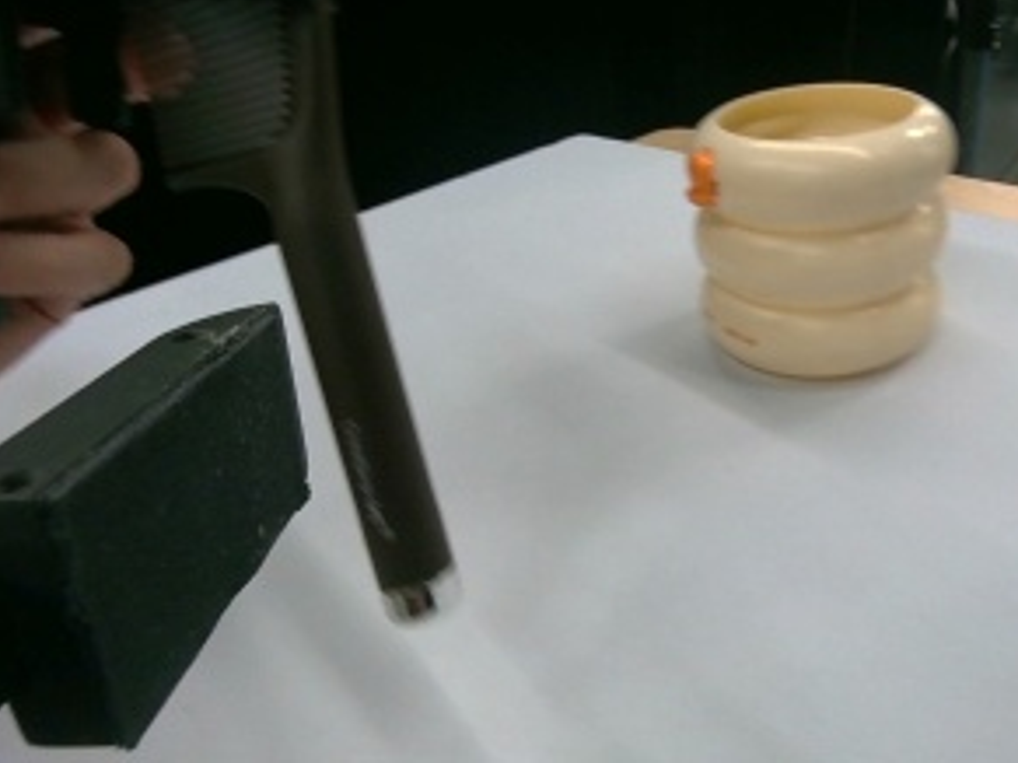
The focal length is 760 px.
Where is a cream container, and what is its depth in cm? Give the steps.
Location: (823, 229)
Edges: (697, 231), (942, 231)
Size in the image = 942 - 697 = 245 px
Actual size ~ 9.4 cm
Distance = focal length * actual size / size in the image = 760 * 9.4 / 245 = 29.2 cm
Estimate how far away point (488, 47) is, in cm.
93.3
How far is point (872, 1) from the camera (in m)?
1.34
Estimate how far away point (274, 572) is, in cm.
26.0
